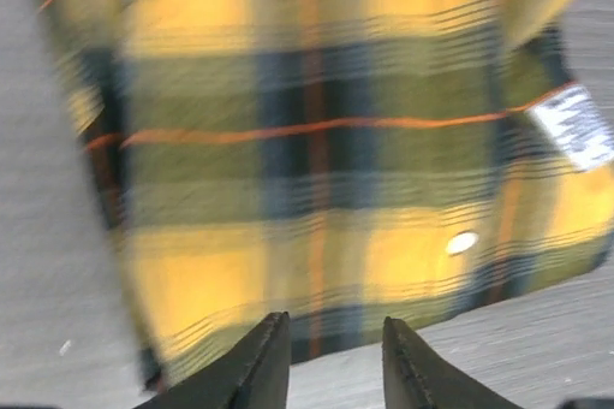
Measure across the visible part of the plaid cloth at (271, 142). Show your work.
Real size ≈ 26.7 cm
Edge pixels: (97, 181), (572, 77)
Apparent size = √((572 - 97)² + (181 - 77)²) = 486 px
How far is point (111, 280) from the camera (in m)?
0.250
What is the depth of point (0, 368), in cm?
23.5
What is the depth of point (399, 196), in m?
0.223
